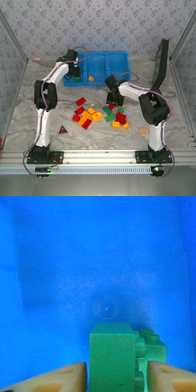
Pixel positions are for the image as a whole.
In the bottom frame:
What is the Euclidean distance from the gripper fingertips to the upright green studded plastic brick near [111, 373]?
1.8 centimeters from the fingertips.
